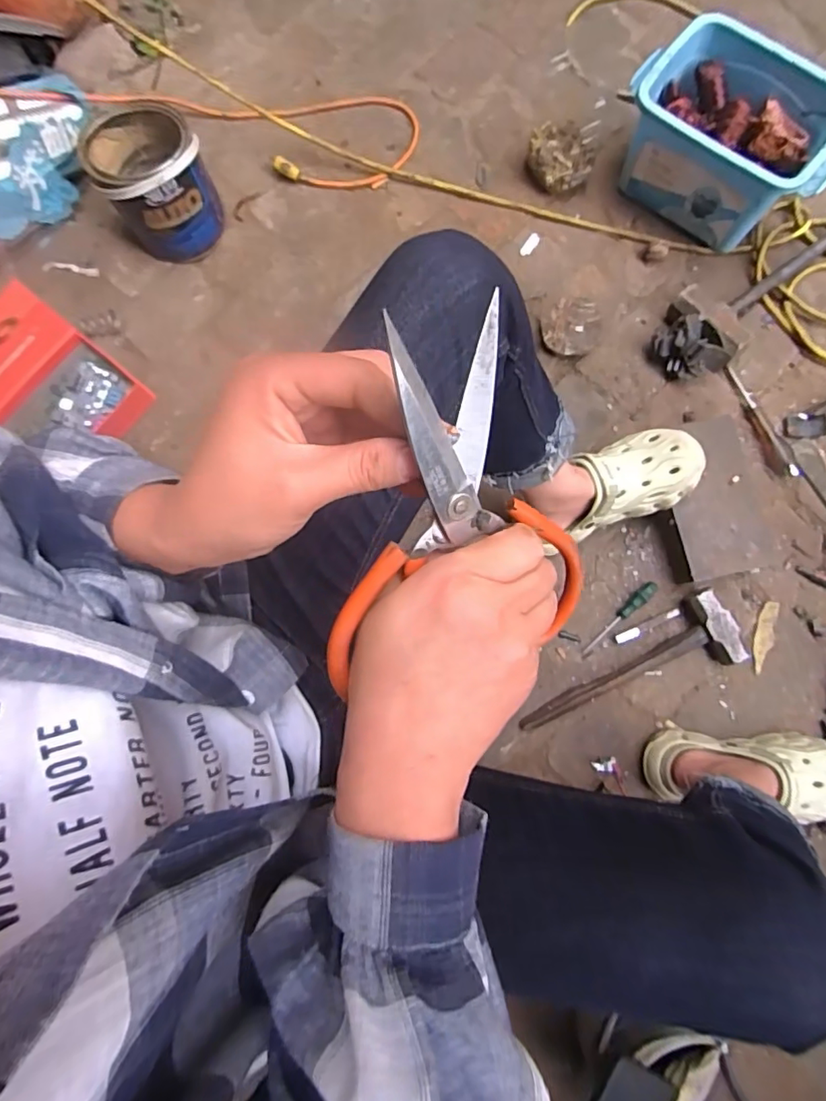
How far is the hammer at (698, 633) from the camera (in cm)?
73.3
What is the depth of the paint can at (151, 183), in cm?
85.8
